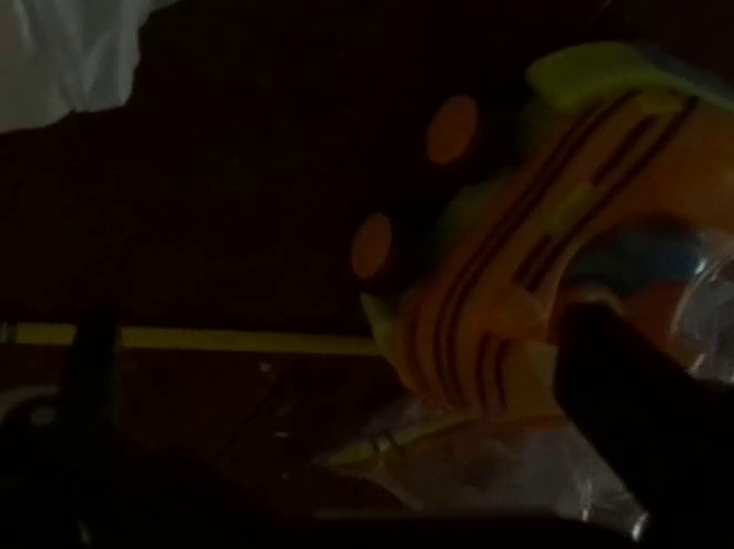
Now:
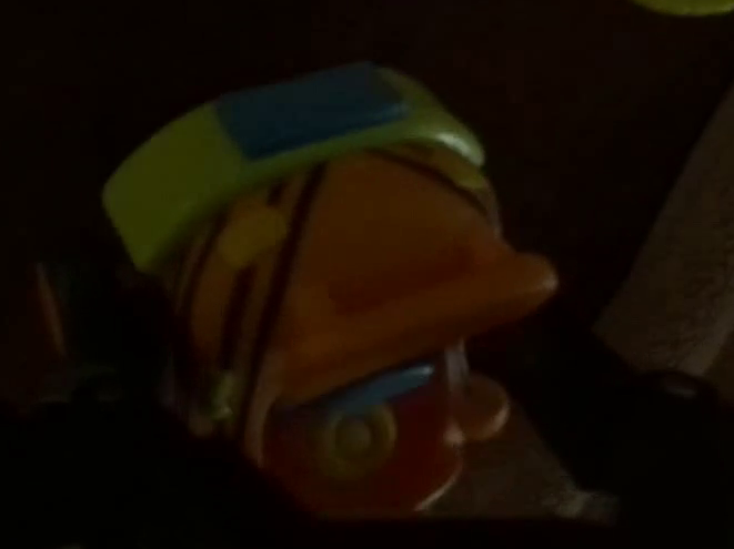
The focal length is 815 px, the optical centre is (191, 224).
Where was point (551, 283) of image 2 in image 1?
moved
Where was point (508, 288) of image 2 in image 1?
moved
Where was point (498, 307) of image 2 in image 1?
moved
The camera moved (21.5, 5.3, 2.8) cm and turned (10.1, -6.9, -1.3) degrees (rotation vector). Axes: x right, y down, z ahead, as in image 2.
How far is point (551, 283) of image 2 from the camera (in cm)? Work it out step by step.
Same point in image 1: it moved, so can't triangulate
Estimated depth ≈ 14.0 cm
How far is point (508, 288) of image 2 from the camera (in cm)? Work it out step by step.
Same point in image 1: it moved, so can't triangulate
Estimated depth ≈ 13.9 cm
